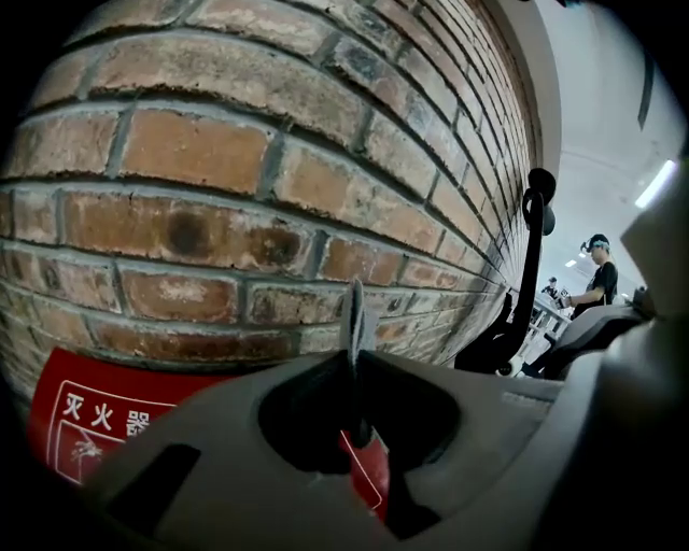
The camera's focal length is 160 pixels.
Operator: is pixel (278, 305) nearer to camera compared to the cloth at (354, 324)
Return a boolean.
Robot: False
